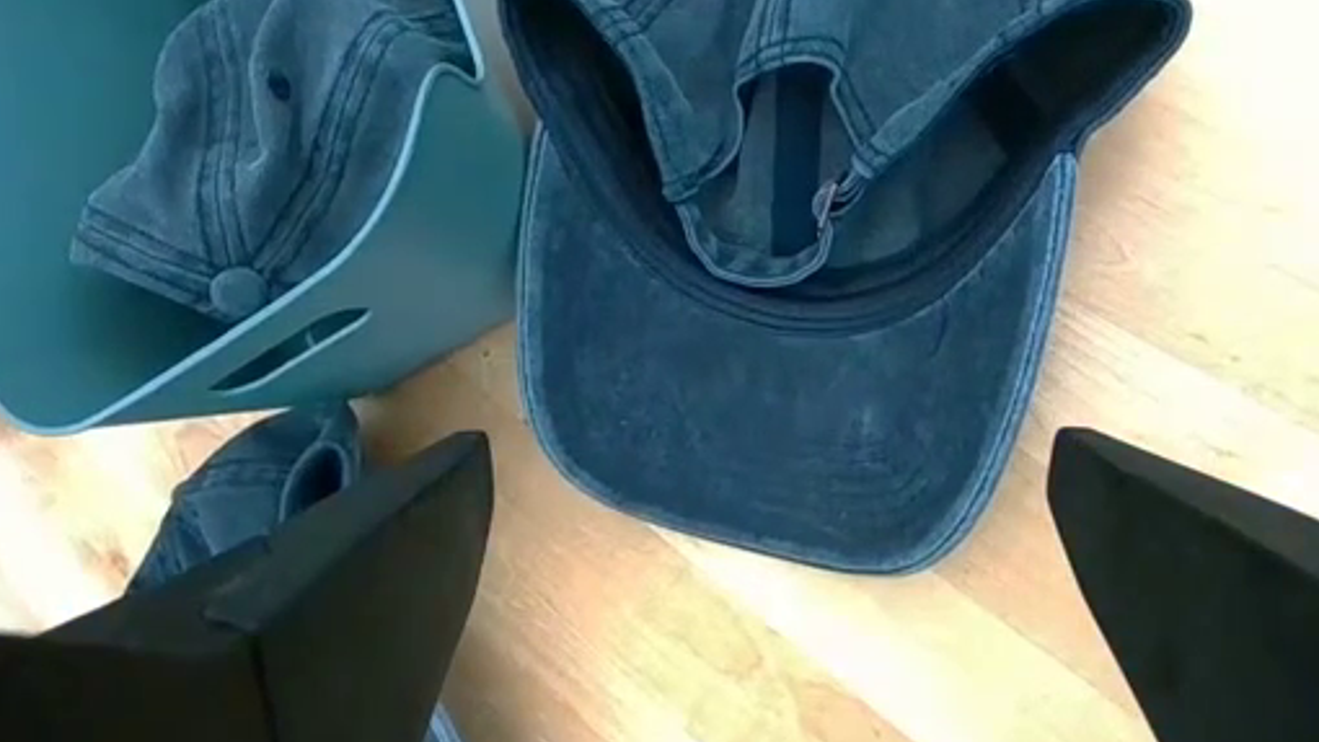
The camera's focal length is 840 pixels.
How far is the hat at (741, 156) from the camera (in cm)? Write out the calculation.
Actual size: about 17.2 cm
Endpoints: (518, 63), (1057, 289)
Size in the image = sqrt((1057 - 518)^2 + (289 - 63)^2) = 584 px
Depth = focal length * actual size / size in the image = 840 * 17.2 / 584 = 24.7 cm
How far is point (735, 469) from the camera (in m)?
0.278
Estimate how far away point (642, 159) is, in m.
0.280
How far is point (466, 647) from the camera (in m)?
0.320
